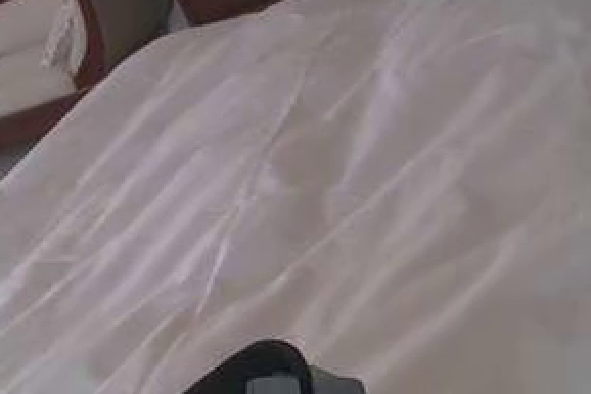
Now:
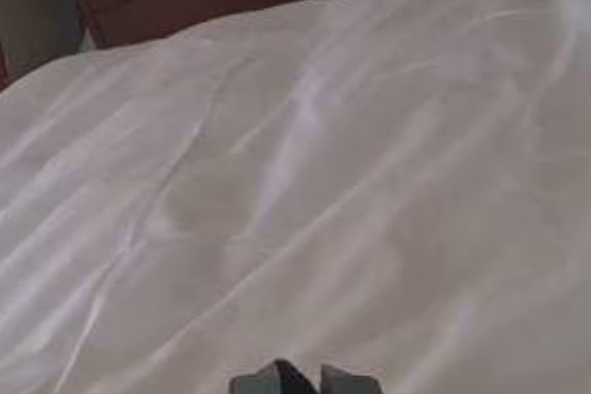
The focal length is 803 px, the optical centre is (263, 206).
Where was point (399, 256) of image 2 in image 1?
[465, 200]
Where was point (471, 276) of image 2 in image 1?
[521, 214]
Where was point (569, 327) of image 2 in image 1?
out of view
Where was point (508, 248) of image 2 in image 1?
[552, 191]
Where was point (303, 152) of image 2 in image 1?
[386, 116]
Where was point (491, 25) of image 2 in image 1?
out of view
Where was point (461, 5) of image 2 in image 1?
out of view
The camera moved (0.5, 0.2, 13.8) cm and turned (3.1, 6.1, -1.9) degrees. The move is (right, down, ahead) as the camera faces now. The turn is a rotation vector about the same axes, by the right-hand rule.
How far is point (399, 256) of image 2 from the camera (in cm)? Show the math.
In image 1: (465, 200)
Lens distortion: small
Corrected for the turn = (465, 200) rotated by (-3.1, -6.1, 1.9) degrees = (376, 248)
Parallax in x = 376 - 399 = -23 px
Pixels from centre = 376 - 263 = 113 px
Depth = (focal length * move right - pixels from centre * move ahead) / parallax = (803 * 0.5 - 113 * 13.8) / (-23) = (401.5 - 1559.4) / (-23) = -1157.9 / (-23) = 50.3 cm
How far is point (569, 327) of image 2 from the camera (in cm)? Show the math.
In image 1: out of view, so can't triangulate
Depth ~ 39.4 cm
